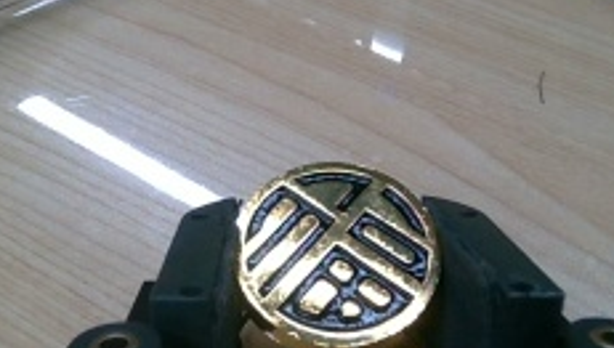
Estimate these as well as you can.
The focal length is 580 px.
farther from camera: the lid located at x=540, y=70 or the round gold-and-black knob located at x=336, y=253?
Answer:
My answer is the lid.
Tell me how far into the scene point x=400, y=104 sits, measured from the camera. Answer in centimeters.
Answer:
The camera is 14.5 cm from point x=400, y=104.
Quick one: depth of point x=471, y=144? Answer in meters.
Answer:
0.139 m or so.
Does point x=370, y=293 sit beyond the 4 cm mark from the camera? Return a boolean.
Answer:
True
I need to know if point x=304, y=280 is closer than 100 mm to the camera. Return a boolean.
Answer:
True
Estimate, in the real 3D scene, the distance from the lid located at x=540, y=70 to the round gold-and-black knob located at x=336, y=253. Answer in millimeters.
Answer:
It's about 102 mm.
